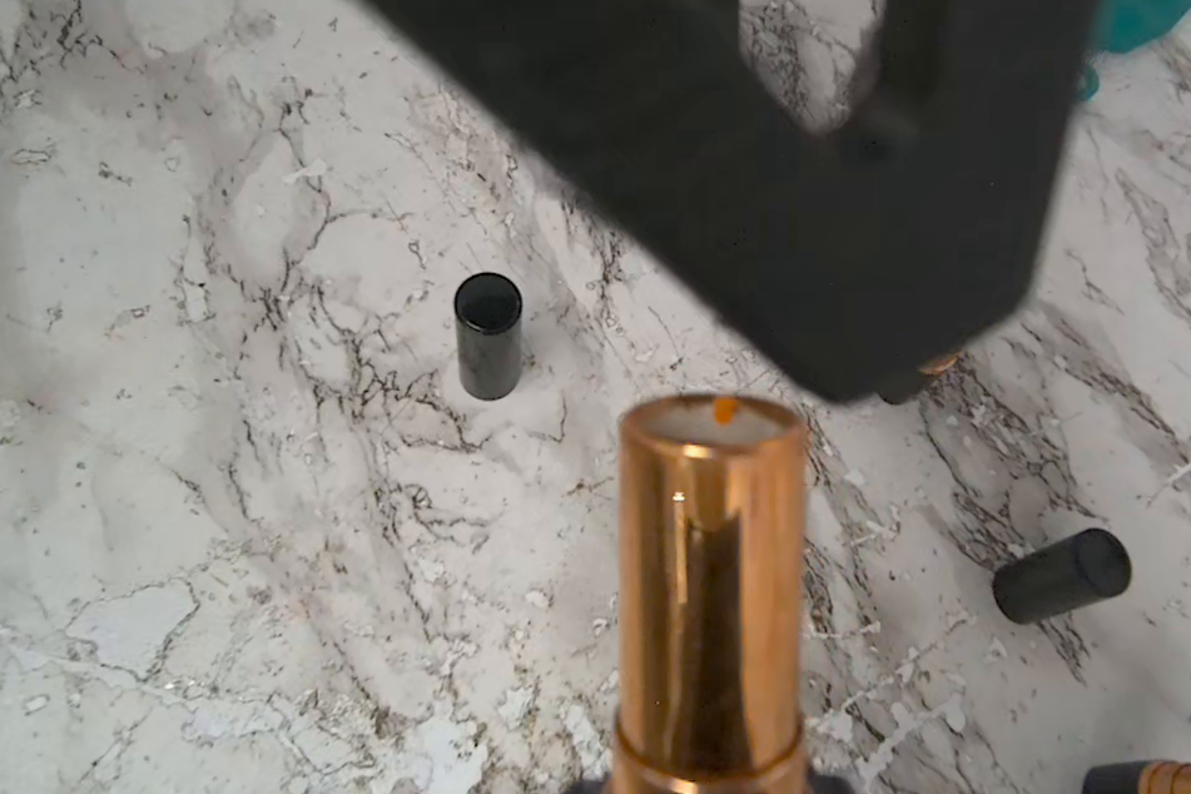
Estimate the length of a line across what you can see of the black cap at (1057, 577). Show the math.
True size ≈ 4.6 cm
Endpoints: (995, 598), (1126, 554)
Size in the image = √((1126 − 995)² + (598 − 554)²) = 138 px
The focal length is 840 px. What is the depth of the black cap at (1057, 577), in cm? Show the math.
Distance = focal length × true size ÷ size in the image = 840 × 4.6 ÷ 138 = 28.0 cm
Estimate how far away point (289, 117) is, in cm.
30.8
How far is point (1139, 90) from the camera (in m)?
0.42
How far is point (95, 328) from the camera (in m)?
0.26
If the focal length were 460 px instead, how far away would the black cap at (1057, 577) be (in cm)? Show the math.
Distance = focal length × true size ÷ size in the image = 460 × 4.6 ÷ 138 = 15.3 cm
